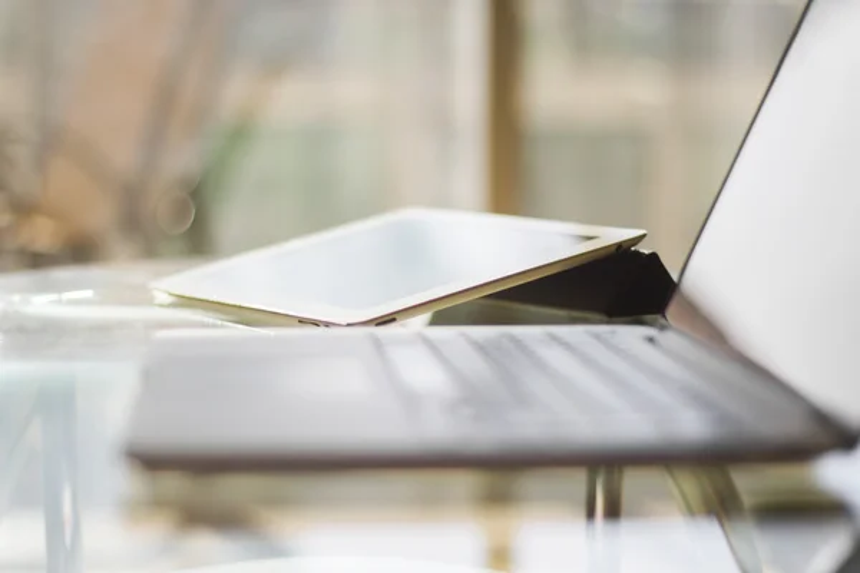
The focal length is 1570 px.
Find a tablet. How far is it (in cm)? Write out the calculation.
Position in the image: (396, 265)
Endpoints: (159, 291), (641, 235)
Size in pixels = √((641 - 159)² + (291 - 235)²) = 485 px
Real size ≈ 24.0 cm
Distance = focal length · real size / size in pixels = 1570 · 24.0 / 485 = 77.7 cm
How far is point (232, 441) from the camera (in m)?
0.498
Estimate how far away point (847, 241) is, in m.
0.588
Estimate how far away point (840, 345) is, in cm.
55.6
